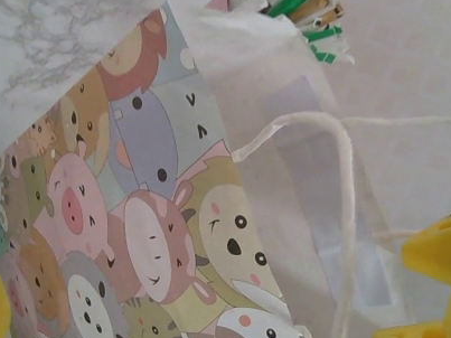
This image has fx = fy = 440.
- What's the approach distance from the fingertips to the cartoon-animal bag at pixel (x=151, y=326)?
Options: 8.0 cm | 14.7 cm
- 8.0 cm
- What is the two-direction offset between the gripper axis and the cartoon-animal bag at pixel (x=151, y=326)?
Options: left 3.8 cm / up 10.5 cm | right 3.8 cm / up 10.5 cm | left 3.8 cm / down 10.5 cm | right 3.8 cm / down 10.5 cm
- left 3.8 cm / down 10.5 cm
